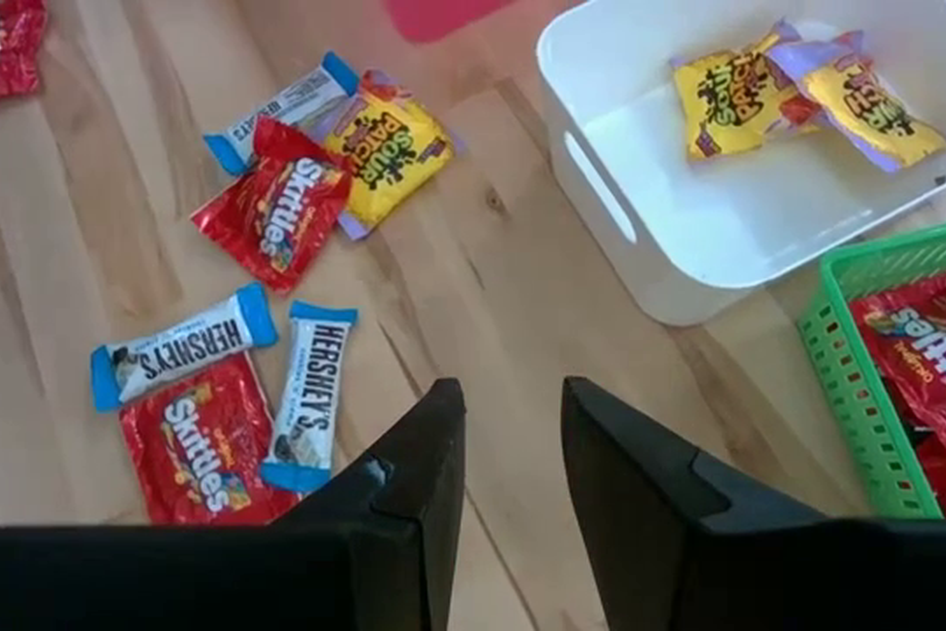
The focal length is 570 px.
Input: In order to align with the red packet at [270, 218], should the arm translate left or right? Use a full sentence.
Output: Compared with the jaws, the red packet at [270, 218] is off to the left.
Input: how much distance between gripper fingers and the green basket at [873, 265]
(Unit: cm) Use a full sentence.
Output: Measured at the fingertips, my distance to the green basket at [873, 265] is 19.7 centimetres.
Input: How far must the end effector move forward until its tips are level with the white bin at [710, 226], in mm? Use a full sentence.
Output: Moving straight along its axis, the tool tip reaches the level of the white bin at [710, 226] after 185 millimetres.
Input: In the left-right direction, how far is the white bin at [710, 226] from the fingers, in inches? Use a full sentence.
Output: Lining my fingers up with the white bin at [710, 226] takes a sideways move of 4.3 inches to the right.
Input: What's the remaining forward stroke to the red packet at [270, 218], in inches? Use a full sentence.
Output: For the fingertips to be even with the red packet at [270, 218], the arm must advance 7.9 inches.
